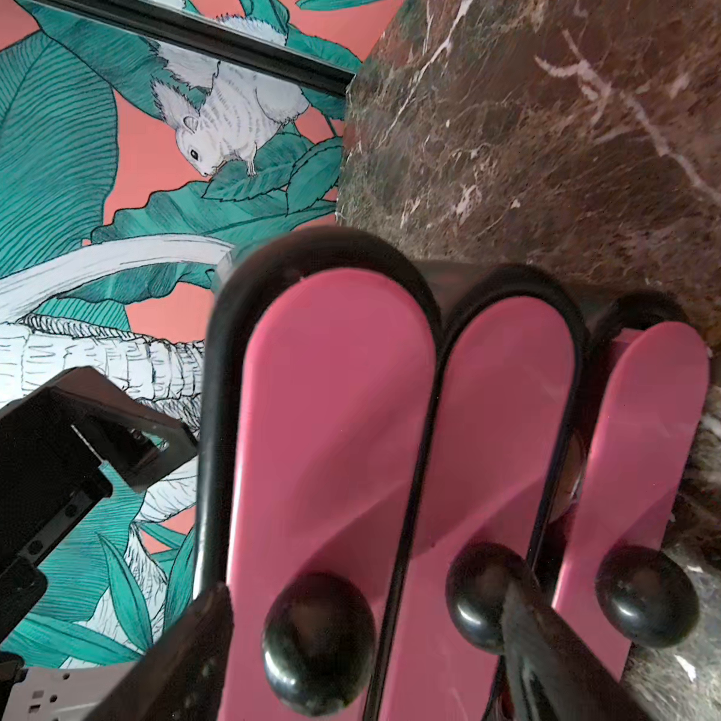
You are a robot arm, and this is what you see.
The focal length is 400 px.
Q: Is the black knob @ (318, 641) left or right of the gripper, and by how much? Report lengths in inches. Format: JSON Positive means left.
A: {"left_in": 0.5}
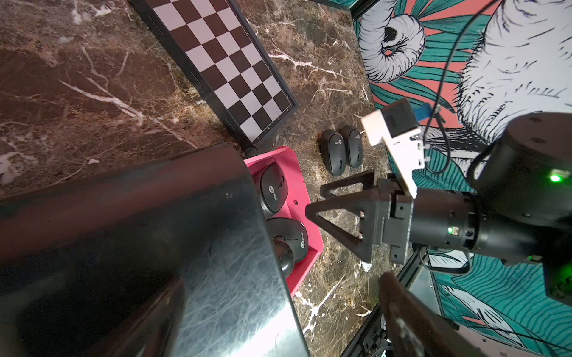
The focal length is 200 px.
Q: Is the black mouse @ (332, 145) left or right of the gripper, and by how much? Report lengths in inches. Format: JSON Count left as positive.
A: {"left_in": -4.3}
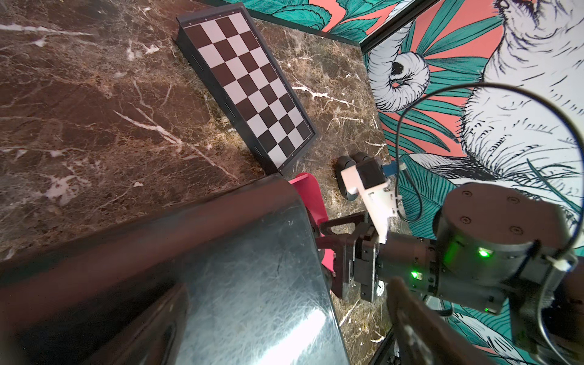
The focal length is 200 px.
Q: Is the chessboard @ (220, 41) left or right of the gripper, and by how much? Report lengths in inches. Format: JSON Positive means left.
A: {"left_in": 3.9}
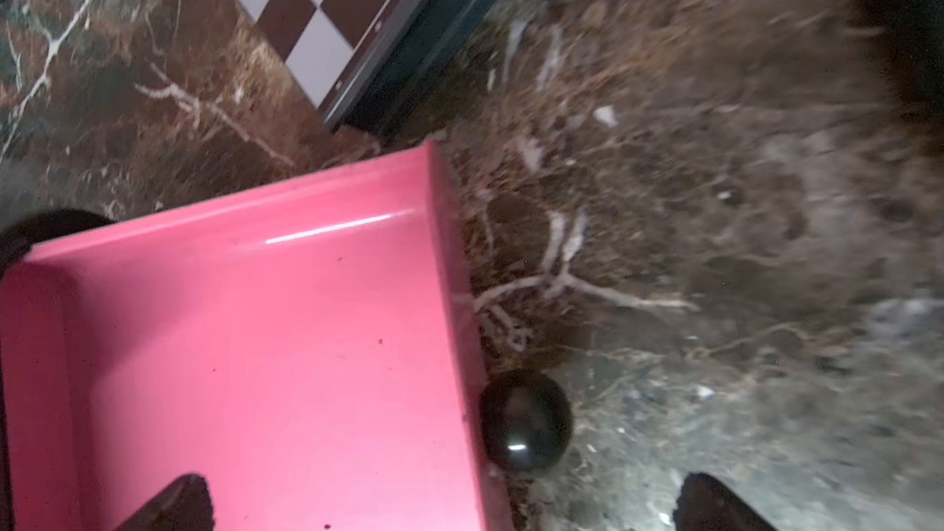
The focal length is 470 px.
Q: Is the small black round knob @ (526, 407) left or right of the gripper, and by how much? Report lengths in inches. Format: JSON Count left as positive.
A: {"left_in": -1.0}
